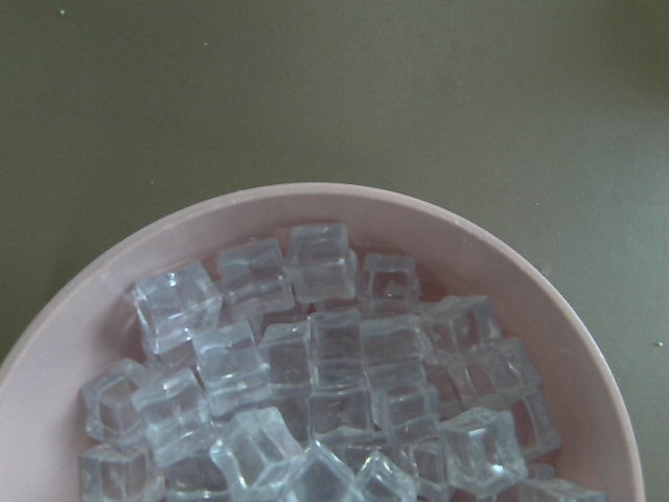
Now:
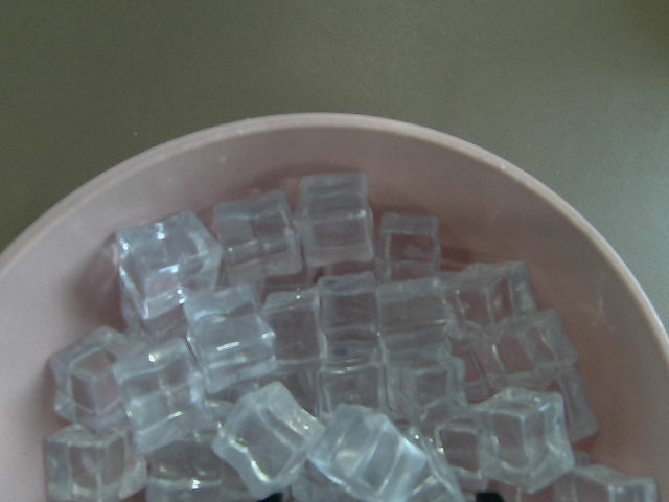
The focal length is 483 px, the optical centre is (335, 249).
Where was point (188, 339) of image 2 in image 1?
[197, 369]
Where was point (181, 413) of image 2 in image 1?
[191, 433]
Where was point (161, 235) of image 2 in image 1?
[173, 283]
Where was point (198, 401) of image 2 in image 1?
[205, 422]
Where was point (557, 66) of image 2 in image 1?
[535, 105]
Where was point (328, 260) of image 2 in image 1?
[317, 298]
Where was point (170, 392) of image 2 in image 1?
[182, 416]
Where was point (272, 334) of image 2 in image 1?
[267, 365]
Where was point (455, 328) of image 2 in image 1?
[431, 356]
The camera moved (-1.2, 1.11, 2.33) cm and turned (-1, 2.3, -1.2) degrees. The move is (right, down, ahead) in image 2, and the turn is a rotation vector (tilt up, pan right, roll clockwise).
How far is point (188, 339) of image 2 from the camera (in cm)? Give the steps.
Match in image 1: (197, 369)
Lens distortion: small
With the camera's turn undone = (197, 369) rotated by (1, -2.3, 1.2) degrees = (174, 358)
Parallax in y = 358 - 339 = 19 px
Pixels from centre = 358 - 249 = 109 px
Depth = (focal length * move down - pixels from centre * move ahead) / parallax = (483 * 1.11 - 109 * 2.33) / 19 = (536.13 - 253.97) / 19 = 282.16 / 19 = 14.9 cm
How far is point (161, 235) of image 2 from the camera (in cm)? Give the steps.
Match in image 1: (173, 283)
Lens distortion: small
With the camera's turn undone = (173, 283) rotated by (1, -2.3, 1.2) degrees = (151, 271)
Parallax in y = 271 - 235 = 36 px
Pixels from centre = 271 - 249 = 22 px
Depth = (focal length * move down - pixels from centre * move ahead) / parallax = (483 * 1.11 - 22 * 2.33) / 36 = (536.13 - 51.26) / 36 = 484.87 / 36 = 13.5 cm
